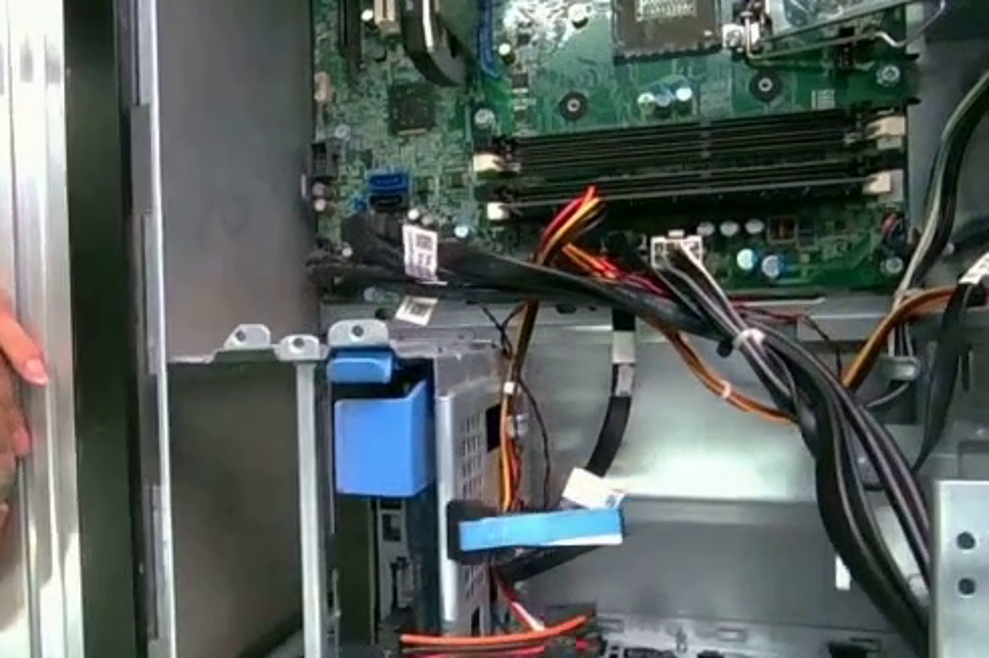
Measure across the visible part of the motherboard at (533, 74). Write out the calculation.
Actual span: about 24.2 cm
Edges: (315, 74), (913, 74)
Apparent span = 913 - 315 = 598 px
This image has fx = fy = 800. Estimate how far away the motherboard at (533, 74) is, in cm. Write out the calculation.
Depth = focal length * actual span / apparent span = 800 * 24.2 / 598 = 32.4 cm
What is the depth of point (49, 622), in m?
0.45
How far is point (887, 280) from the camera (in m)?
0.30
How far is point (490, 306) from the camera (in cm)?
33.7
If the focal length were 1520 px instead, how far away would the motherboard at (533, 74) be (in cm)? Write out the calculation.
Depth = focal length * actual span / apparent span = 1520 * 24.2 / 598 = 61.5 cm
